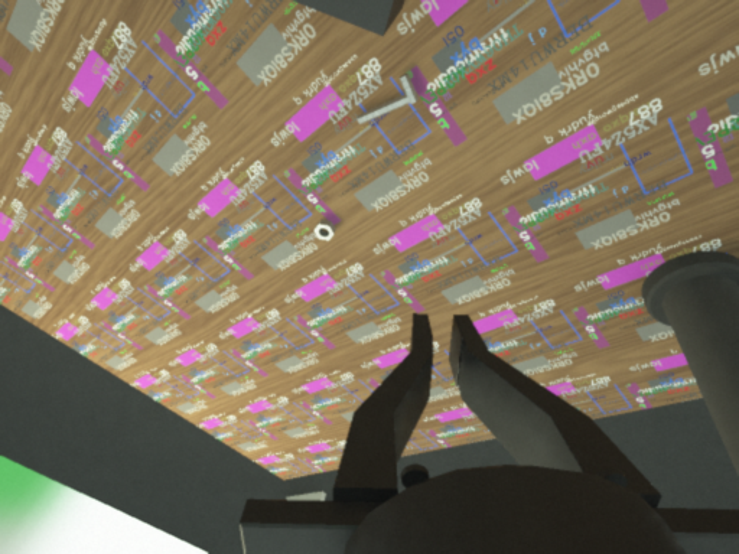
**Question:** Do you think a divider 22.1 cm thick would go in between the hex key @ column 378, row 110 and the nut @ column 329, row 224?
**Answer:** No.

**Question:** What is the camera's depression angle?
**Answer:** 47 deg.

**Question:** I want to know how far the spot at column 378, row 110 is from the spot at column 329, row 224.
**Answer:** 13.8 cm.

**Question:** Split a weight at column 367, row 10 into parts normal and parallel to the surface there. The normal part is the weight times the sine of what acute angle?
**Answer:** 90 deg.

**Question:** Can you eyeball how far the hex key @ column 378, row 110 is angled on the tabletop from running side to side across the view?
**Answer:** 27 deg.

